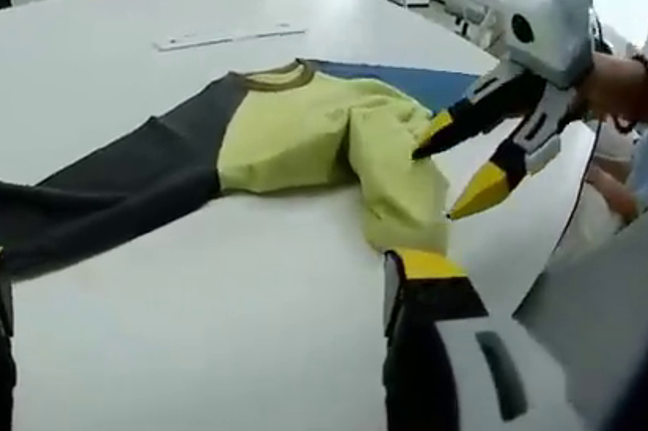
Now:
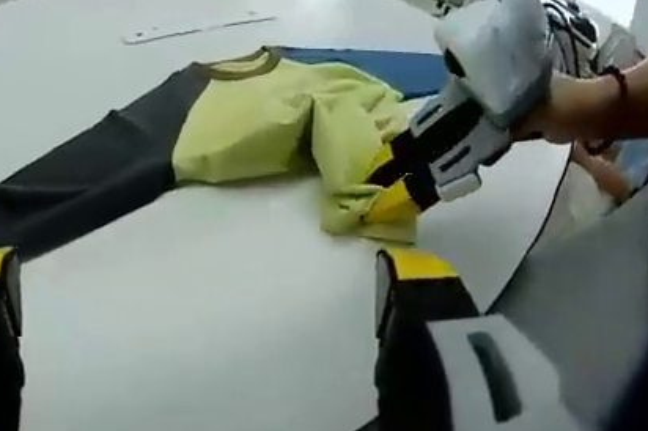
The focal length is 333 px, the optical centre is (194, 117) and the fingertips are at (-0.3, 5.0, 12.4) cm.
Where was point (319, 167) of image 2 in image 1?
[360, 179]
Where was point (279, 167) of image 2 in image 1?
[321, 178]
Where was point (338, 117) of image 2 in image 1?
[375, 130]
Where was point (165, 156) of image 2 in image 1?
[210, 164]
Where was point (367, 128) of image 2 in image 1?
[402, 139]
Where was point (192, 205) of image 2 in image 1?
[235, 214]
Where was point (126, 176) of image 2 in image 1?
[169, 184]
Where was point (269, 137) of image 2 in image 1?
[313, 148]
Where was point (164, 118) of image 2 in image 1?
[205, 127]
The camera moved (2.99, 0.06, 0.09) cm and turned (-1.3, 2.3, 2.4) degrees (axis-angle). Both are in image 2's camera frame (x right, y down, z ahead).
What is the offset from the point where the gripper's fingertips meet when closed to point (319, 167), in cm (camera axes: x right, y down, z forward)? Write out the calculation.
Same point in image 1: (360, 179)
Lens distortion: too large to triangulate
Depth by eye ~ 26.6 cm
Right of the camera ~ 10.6 cm
Down from the camera ~ 4.3 cm
Offset = (right, down, depth) - fingertips = (10.6, 4.3, 26.6) - (-0.3, 5.0, 12.4) = (10.9, -0.7, 14.2) cm
Is that point where the fingertips would close? no
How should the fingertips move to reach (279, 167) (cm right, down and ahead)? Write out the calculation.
Same point in image 1: (321, 178)
Lens distortion: too large to triangulate
Depth by eye ~ 28.9 cm
Right of the camera ~ 7.6 cm
Down from the camera ~ 4.5 cm
Offset = (right, down, depth) - fingertips = (7.6, 4.5, 28.9) - (-0.3, 5.0, 12.4) = (7.9, -0.5, 16.5) cm
Is that point where the fingertips would close? no
